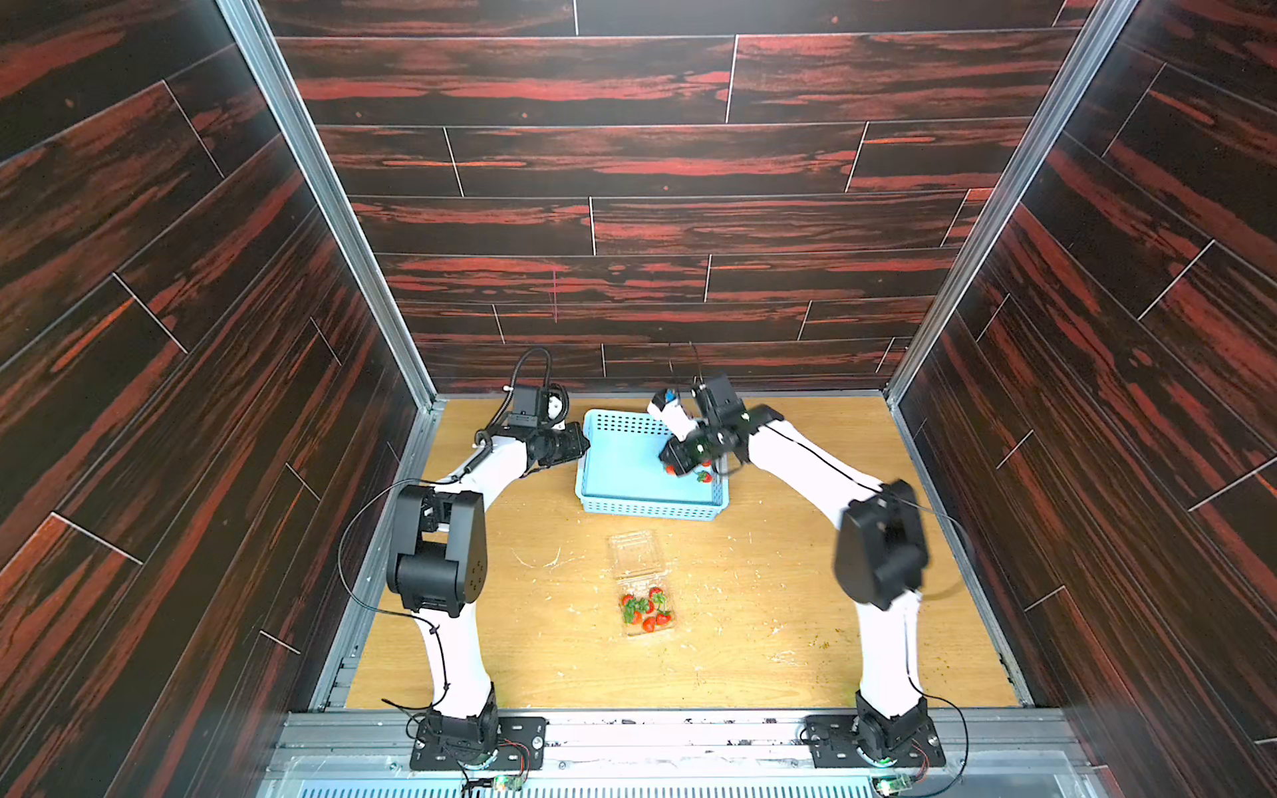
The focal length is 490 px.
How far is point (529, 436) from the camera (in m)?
0.729
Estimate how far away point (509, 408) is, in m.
0.804
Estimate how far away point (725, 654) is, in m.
0.841
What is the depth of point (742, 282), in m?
0.989
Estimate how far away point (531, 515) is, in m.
1.016
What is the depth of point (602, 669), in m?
0.827
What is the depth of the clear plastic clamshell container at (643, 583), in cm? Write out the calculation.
Edge pixels: (631, 530), (655, 636)
Physical size: about 20.5 cm
Size in pixels = sqrt((655 - 631)^2 + (636 - 530)^2) = 109 px
Distance = focal length * physical size / size in pixels = 490 * 20.5 / 109 = 92.2 cm
